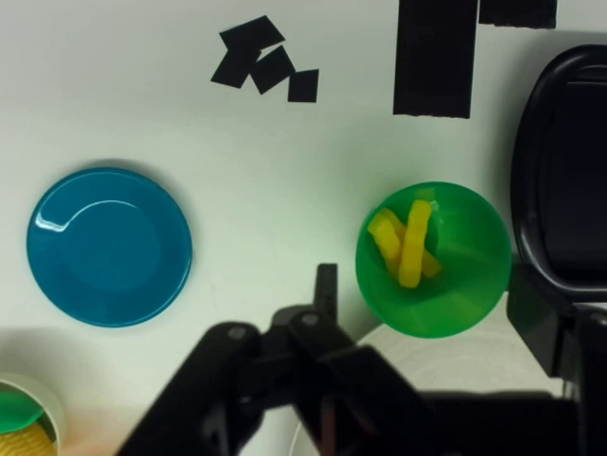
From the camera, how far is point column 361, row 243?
233 millimeters
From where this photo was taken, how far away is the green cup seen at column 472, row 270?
253 millimeters
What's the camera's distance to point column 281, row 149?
294 millimeters
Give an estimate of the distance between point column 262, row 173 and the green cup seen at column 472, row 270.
140 millimeters
